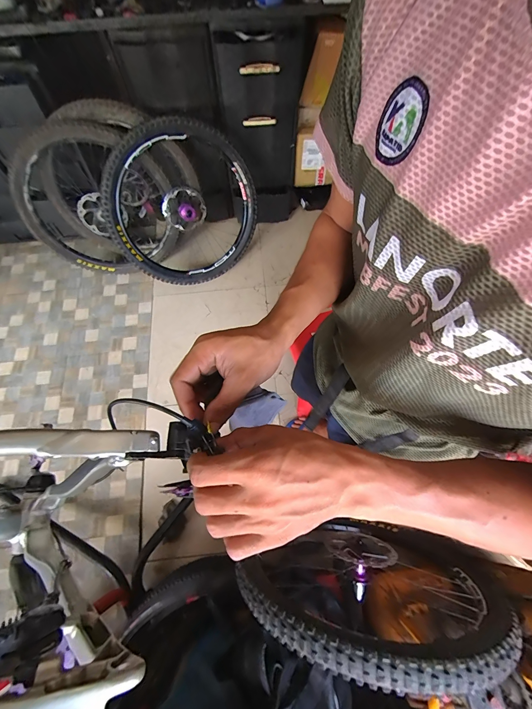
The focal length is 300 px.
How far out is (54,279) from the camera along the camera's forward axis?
5.296ft

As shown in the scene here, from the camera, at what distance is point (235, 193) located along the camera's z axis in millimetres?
1560

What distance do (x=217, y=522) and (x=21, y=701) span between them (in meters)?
0.156

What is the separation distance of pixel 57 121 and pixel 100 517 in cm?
148.2

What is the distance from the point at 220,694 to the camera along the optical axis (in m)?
0.667

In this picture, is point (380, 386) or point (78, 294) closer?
point (380, 386)

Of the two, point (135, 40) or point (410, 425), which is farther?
point (135, 40)

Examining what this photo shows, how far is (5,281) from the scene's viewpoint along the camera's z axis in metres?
1.632

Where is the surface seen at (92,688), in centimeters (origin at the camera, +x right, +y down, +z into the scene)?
(-11.7, 22.7, 20.3)

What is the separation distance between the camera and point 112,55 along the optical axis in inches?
40.04

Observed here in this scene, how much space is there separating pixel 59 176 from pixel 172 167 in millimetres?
492

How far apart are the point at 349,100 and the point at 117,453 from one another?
35.3cm

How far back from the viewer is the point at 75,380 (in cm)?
140.1

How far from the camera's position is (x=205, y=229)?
1.649 meters

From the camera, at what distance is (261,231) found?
1670 millimetres

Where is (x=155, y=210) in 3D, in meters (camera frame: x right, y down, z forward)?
(-0.580, -0.761, 1.573)

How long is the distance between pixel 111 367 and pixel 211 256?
0.789 metres

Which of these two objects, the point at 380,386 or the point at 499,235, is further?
the point at 380,386

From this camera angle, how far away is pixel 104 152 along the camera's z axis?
3.804 ft

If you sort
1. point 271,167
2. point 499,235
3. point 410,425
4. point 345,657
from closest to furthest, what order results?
point 499,235 → point 410,425 → point 345,657 → point 271,167

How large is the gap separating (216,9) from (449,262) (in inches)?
51.20

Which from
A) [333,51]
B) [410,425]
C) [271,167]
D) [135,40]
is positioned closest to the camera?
[410,425]

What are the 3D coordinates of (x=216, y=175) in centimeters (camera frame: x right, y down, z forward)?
(-23.0, -82.4, 137.3)
